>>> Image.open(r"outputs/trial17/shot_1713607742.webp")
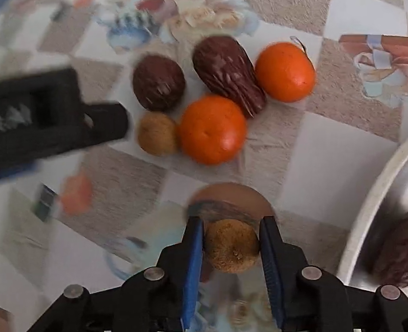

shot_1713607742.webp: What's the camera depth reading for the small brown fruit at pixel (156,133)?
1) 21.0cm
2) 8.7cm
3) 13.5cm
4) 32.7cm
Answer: 3
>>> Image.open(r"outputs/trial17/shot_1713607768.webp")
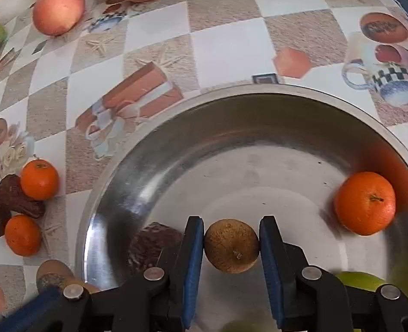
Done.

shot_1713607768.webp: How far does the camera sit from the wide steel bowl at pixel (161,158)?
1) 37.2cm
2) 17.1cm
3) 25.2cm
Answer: 2
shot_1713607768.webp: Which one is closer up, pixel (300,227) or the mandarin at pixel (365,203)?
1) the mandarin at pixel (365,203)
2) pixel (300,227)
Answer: 1
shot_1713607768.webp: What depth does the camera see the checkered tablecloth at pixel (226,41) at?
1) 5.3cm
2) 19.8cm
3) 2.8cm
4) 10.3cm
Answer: 2
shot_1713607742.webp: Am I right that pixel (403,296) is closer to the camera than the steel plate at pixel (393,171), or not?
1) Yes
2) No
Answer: 1
